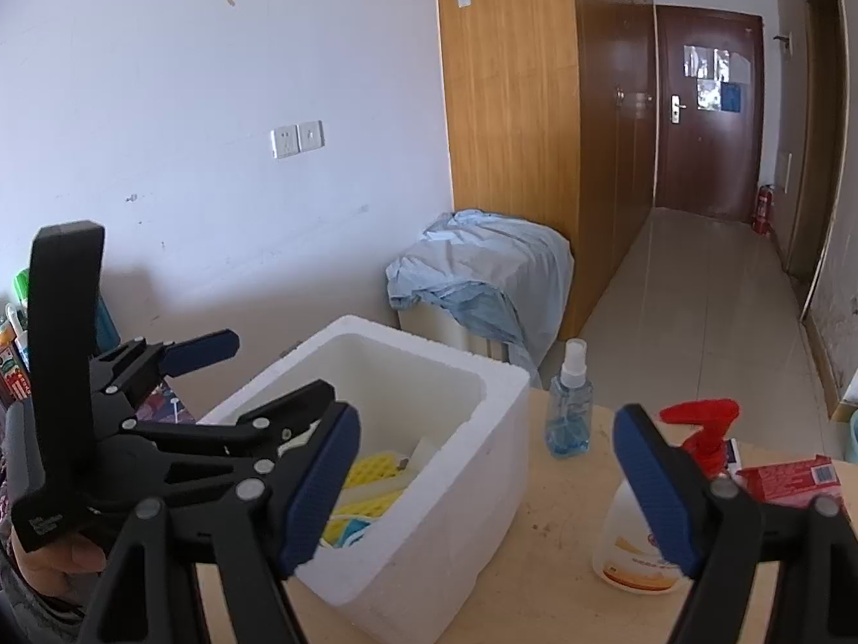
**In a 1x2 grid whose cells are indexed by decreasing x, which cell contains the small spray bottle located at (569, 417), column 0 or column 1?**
column 0

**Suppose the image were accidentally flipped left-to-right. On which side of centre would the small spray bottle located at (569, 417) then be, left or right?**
left

